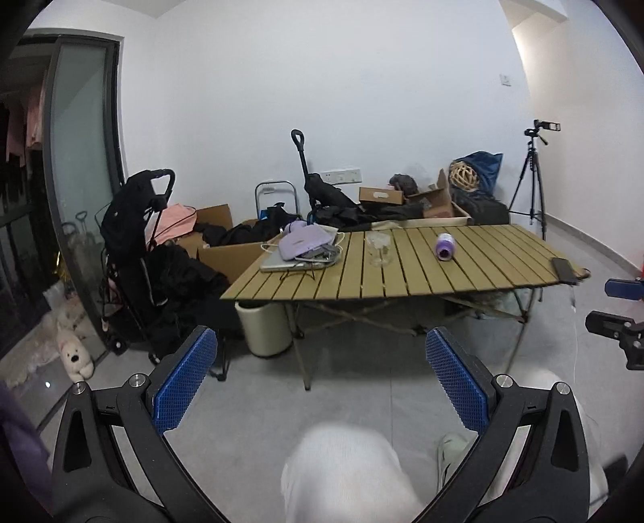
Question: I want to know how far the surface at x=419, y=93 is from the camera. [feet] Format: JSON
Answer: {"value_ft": 4.0}

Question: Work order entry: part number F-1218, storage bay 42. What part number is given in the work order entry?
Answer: The part number given is F-1218.

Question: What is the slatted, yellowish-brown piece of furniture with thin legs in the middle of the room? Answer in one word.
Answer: Table

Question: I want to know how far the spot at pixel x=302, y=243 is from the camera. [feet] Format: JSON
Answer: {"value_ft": 2.8}

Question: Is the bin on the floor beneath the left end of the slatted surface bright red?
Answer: No, the bin there is white or cream-coloured.

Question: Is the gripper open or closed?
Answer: The gripper is open, with a wide gap between its two blue-padded jaws.

